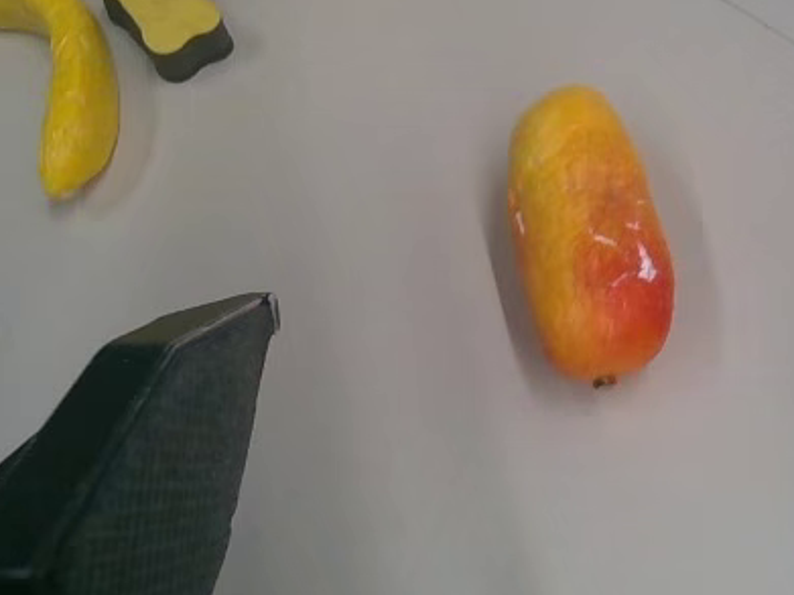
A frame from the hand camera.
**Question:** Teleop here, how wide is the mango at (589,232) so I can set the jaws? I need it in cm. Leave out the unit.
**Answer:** 5.0

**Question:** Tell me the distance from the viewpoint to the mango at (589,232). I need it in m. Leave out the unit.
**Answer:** 0.261

